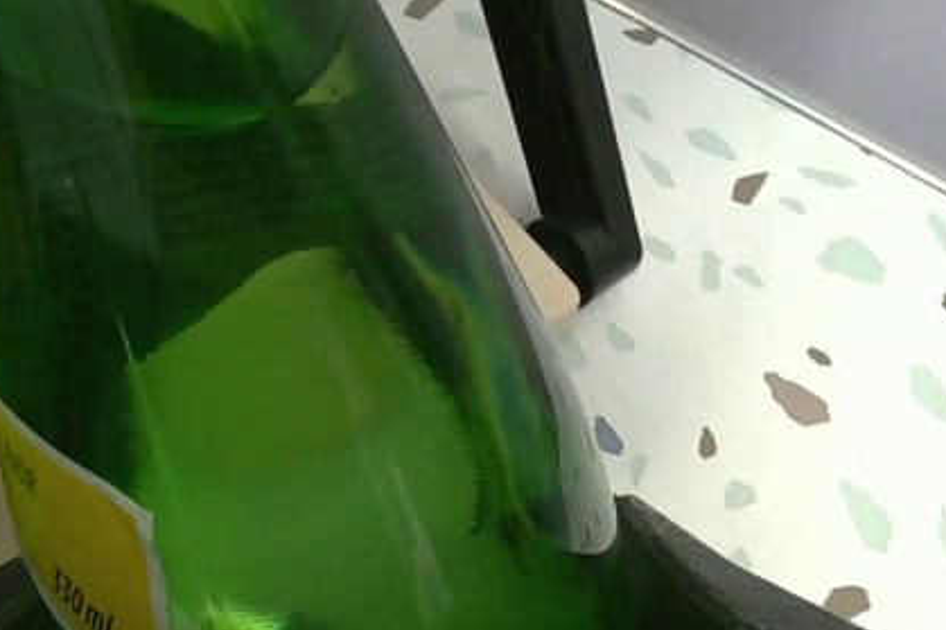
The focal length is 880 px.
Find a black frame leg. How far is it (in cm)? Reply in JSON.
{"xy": [531, 44], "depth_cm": 21.4}
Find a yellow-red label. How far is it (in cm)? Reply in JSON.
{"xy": [98, 558], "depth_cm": 8.0}
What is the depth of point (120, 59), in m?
0.066
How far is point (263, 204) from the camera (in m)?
0.072
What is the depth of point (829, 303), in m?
0.264
